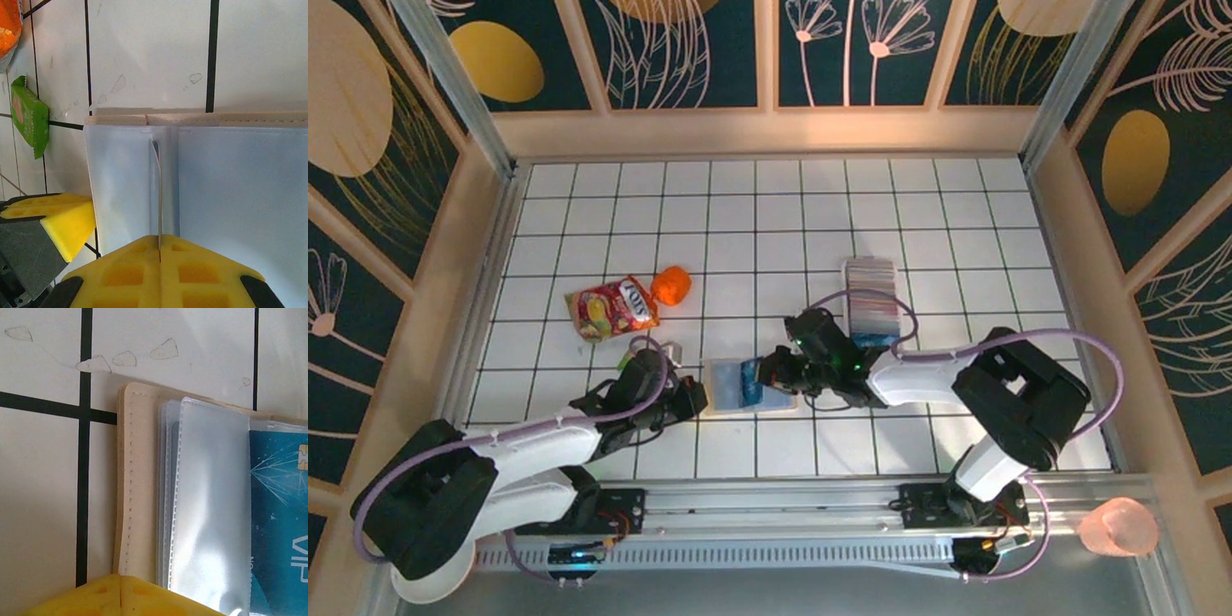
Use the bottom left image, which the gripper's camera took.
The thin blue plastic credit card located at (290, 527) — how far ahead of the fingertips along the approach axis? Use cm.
about 3.3 centimeters

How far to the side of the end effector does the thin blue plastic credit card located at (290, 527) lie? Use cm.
right by 7.4 centimeters

